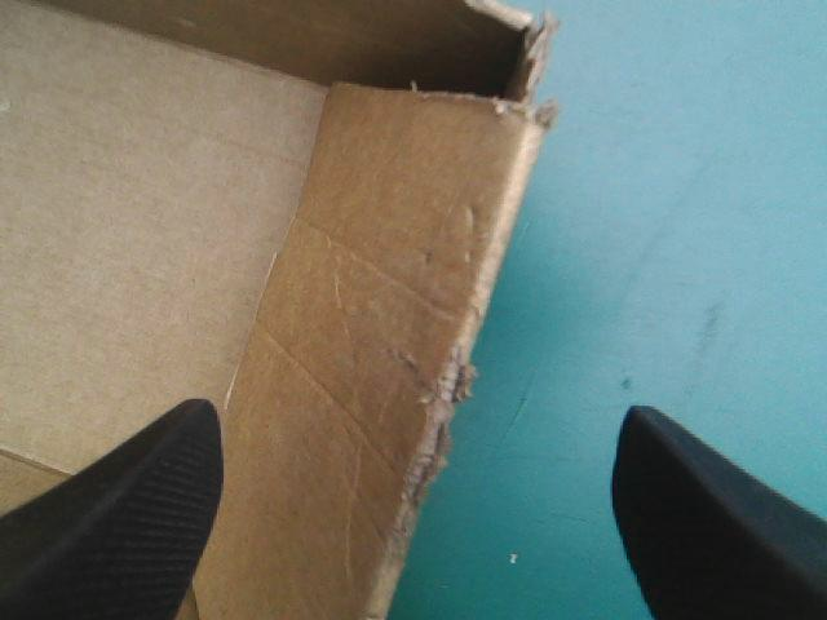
- How far left/right must the TCP travel to sit in line with the brown cardboard box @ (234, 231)?
- 0.069 meters to the left
- Vertically, in the tool's frame, how far is it from the tool tip's line to the brown cardboard box?
- 0.005 meters up
- How far in the gripper's pointing direction does the brown cardboard box lie beyond the fingertips?
- 0.129 meters
